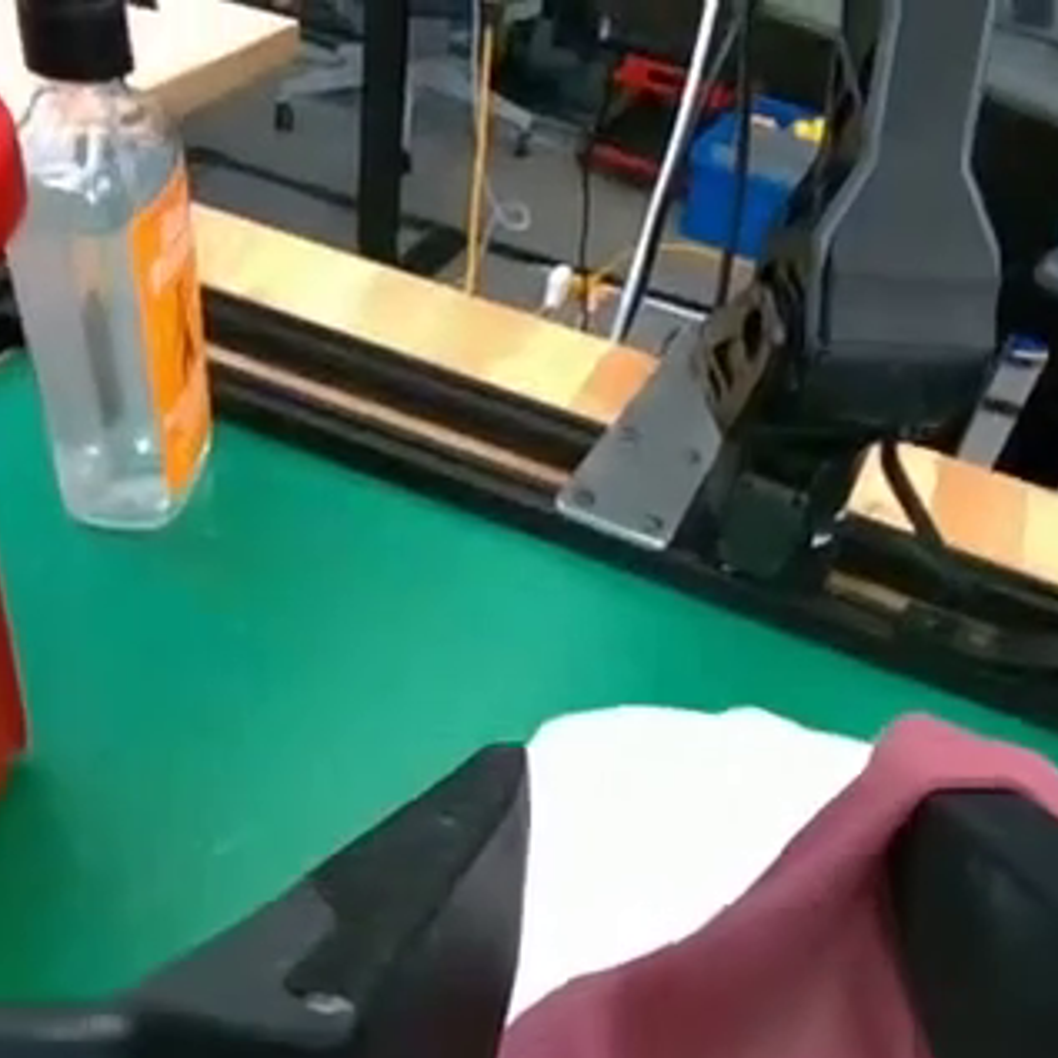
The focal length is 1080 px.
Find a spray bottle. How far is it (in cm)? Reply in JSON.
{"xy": [118, 285], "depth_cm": 35.6}
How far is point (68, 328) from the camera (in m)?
0.360
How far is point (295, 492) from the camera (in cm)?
45.4
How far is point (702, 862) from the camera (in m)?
0.288
